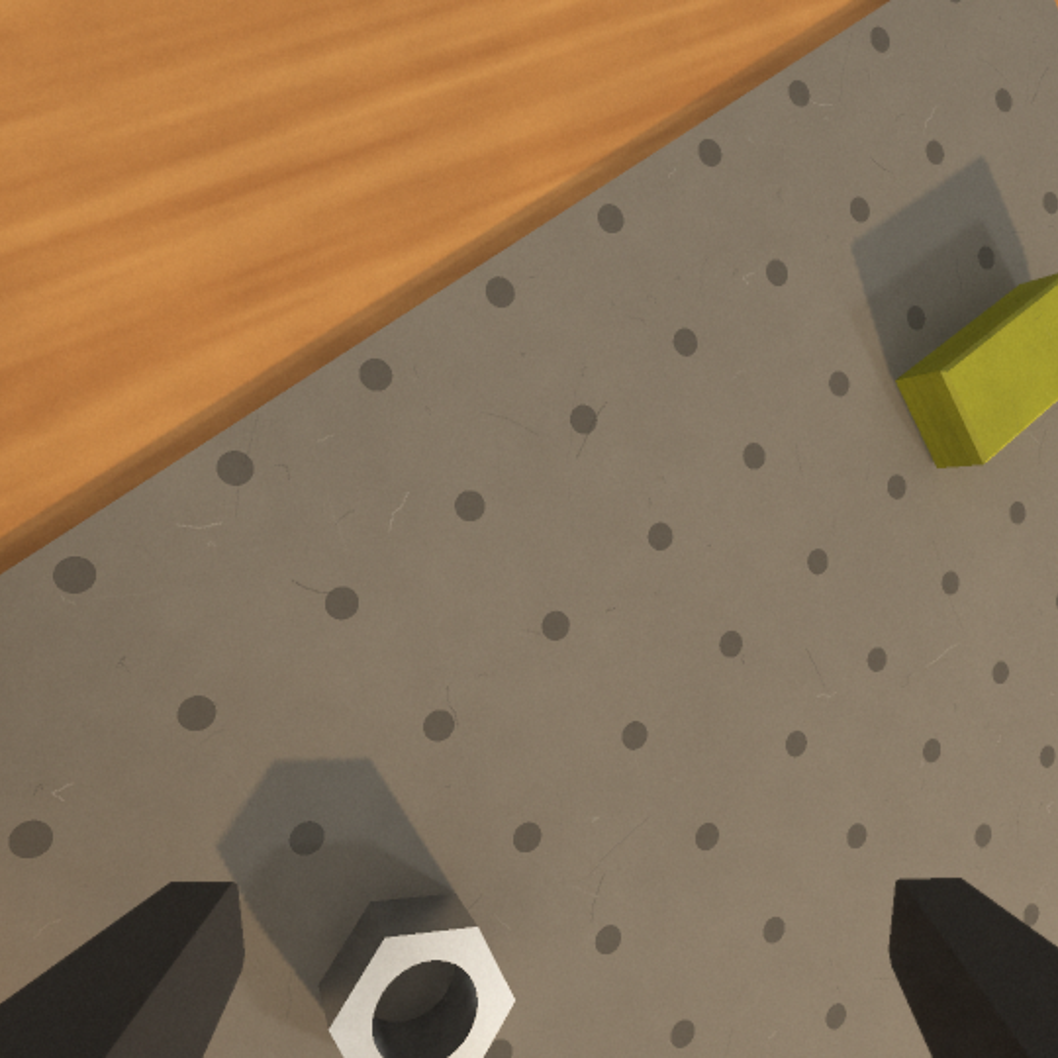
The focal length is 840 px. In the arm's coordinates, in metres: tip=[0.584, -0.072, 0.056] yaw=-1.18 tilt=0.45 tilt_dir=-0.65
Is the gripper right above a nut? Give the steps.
Nut: pixel (398, 947)
Spot straight below the gripper: (399, 729)
Offset right in the picture ≈ -0.004 m
Offset up in the picture ≈ -0.038 m
Picture right, in the arm's axes = (cos(yaw), sin(yaw)) = (cos(-1.18), sin(-1.18)) = (0.381, -0.925)
Picture up, in the arm's axes = (-sin(yaw), cos(yaw)) = (0.925, 0.381)
Move = offset right · picture right + offset up · picture up = -0.004 · (0.381, -0.925) + (-0.038) · (0.925, 0.381) = (-0.037, -0.011) m
Goal = tip + move = (0.584, -0.072) + (-0.037, -0.011) = (0.547, -0.083) m
Length of the move = √((-0.037)² + (-0.011)²) = 0.039 m
Lined up (within 0.02 m)? 0.039 ≥ 0.02, so no
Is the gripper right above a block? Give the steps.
Block: pixel (1002, 371)
Spot straight below the gripper: (399, 729)
Offset right in the picture ≈ 0.158 m
Offset up in the picture ≈ 0.085 m
Picture right, in the arm's axes = (cos(yaw), sin(yaw)) = (cos(-1.18), sin(-1.18)) = (0.381, -0.925)
Picture up, in the arm's axes = (-sin(yaw), cos(yaw)) = (0.925, 0.381)
Move = offset right · picture right + offset up · picture up = 0.158 · (0.381, -0.925) + 0.085 · (0.925, 0.381) = (0.139, -0.114) m
Goal = tip + move = (0.584, -0.072) + (0.139, -0.114) = (0.723, -0.186) m
Length of the move = √(0.139² + (-0.114)²) = 0.180 m
Lined up (within 0.02 m)? 0.180 ≥ 0.02, so no
